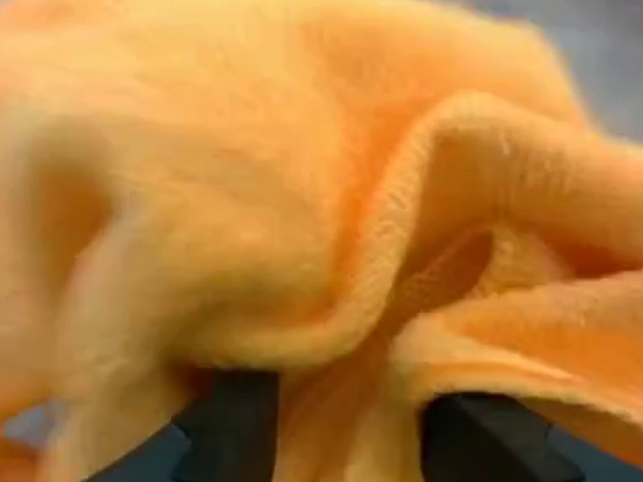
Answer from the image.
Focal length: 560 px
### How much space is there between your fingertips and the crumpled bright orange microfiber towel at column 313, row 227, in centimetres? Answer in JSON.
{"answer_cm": 3.5}

